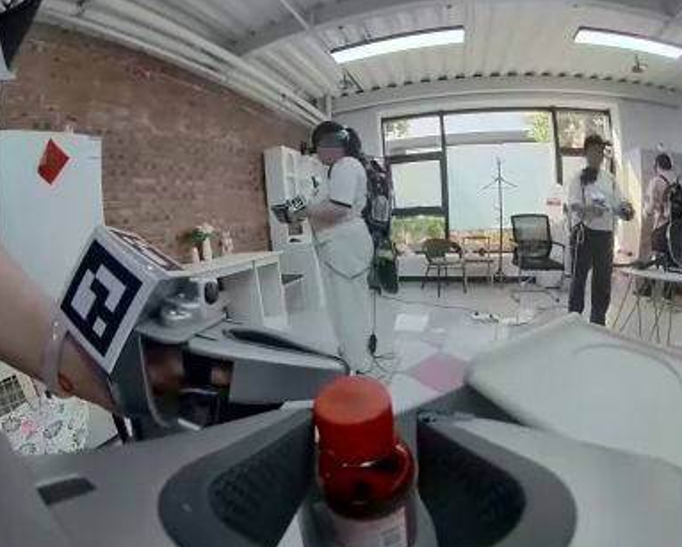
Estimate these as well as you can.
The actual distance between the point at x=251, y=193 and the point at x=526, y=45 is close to 3.68 m.
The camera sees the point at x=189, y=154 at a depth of 2.26 m.
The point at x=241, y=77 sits 2.37 m from the camera.
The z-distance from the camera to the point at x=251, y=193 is 3.10 m.
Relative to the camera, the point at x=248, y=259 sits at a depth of 2.33 m.
